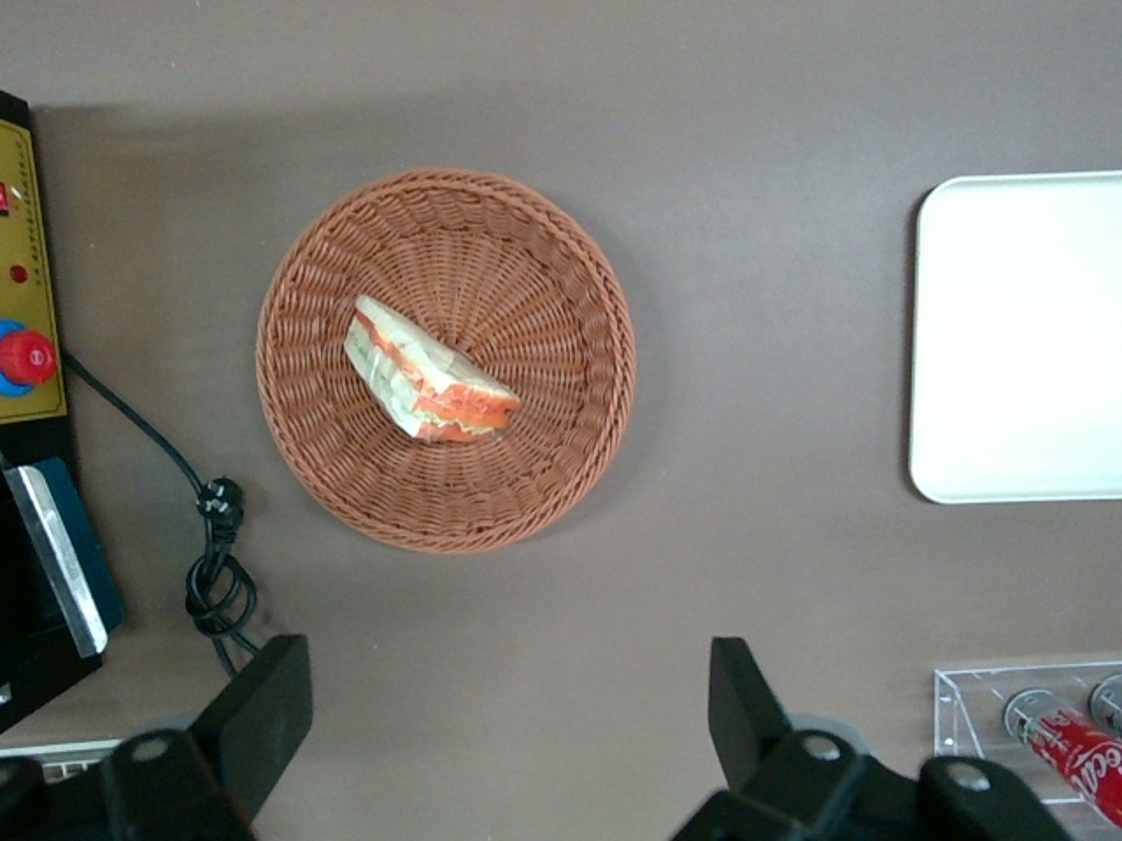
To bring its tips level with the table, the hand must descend forty-two centimetres.
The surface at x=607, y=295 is six centimetres above the table.
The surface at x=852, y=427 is zero centimetres above the table.
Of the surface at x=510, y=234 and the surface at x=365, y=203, the surface at x=365, y=203 is higher.
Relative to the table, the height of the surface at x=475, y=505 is three centimetres.
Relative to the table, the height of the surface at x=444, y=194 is five centimetres.
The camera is fifty-seven centimetres above the table.
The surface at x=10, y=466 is seven centimetres above the table.
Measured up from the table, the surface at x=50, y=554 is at eight centimetres.
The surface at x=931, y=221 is zero centimetres above the table.
